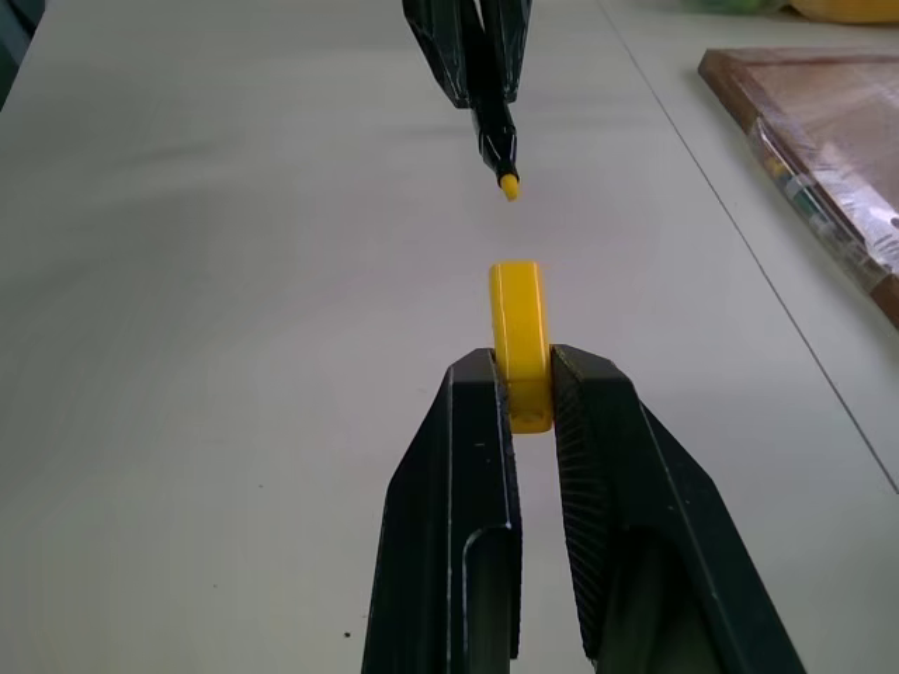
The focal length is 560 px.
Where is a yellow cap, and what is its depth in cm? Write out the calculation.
Pixel: (519, 330)
Opposite edges: (514, 261), (530, 433)
Apparent span = √((530 − 514)² + (433 − 261)²) = 173 px
Physical span ≈ 3.2 cm
Depth = focal length × physical span / apparent span = 560 × 3.2 / 173 = 10.4 cm
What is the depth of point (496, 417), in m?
0.072
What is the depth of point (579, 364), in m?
0.085
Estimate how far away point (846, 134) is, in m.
0.378
